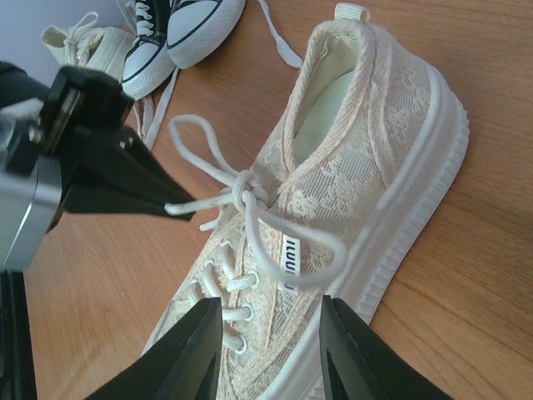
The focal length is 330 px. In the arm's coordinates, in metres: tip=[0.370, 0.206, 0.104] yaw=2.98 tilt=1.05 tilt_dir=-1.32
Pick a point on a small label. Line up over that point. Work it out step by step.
Small label: pixel (291, 260)
Spot straight below the gripper: (378, 336)
Offset right in the image ~ -0.012 m
Offset up in the image ~ 0.026 m
Image right, in the arm's axes = (cos(yaw), sin(yaw)) = (cos(2.98), sin(2.98)) = (-0.987, 0.161)
Image up, in the arm's axes = (-sin(yaw), cos(yaw)) = (-0.161, -0.987)
Move = offset right * image right + offset up * image up = -0.012 * (-0.987, 0.161) + 0.026 * (-0.161, -0.987) = (0.008, -0.028) m
Goal = tip + move = (0.370, 0.206) + (0.008, -0.028) = (0.378, 0.178) m
Distance to move = sqrt(0.008**2 + (-0.028)**2) = 0.029 m
Lined up already (within 0.02 m)? 0.029 >= 0.02, so no
